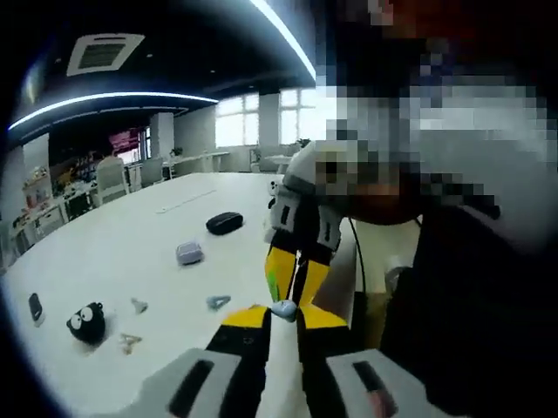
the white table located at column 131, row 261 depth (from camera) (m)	0.27
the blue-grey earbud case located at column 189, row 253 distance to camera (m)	0.28
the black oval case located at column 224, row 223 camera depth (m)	0.40
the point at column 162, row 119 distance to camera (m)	4.38
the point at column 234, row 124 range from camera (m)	4.72
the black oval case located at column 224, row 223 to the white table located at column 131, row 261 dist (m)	0.23
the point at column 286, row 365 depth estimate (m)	0.14
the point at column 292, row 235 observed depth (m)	0.17
